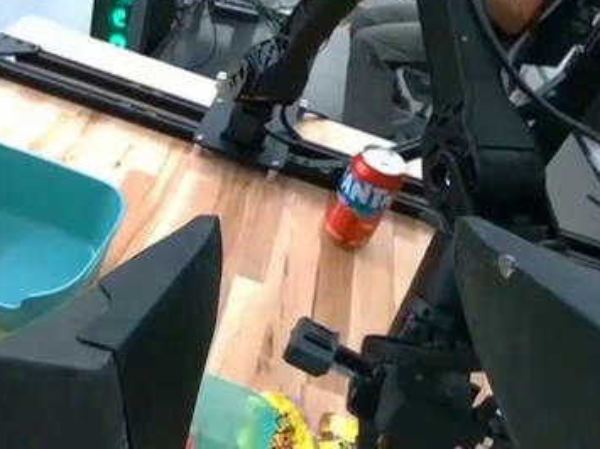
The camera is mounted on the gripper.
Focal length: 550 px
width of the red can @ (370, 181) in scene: 62 mm
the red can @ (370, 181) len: 134 mm
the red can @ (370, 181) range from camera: 620 mm
